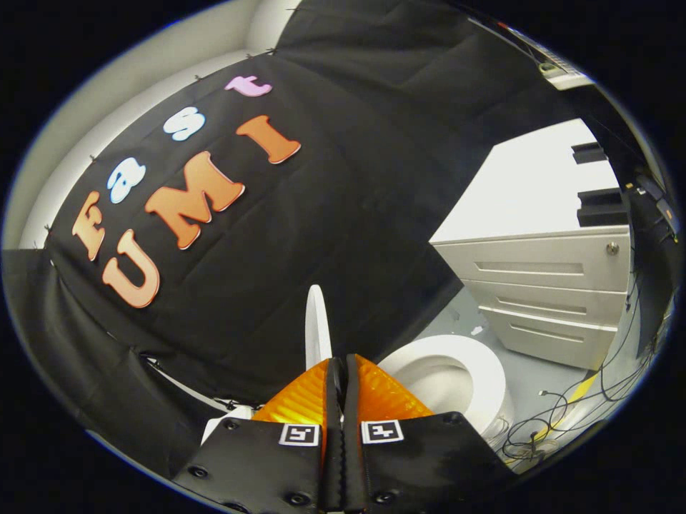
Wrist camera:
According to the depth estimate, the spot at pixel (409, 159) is 116.5 centimeters from the camera.
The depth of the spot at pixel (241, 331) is 96.5 centimeters.
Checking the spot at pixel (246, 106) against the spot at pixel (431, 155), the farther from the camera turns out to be the spot at pixel (431, 155).
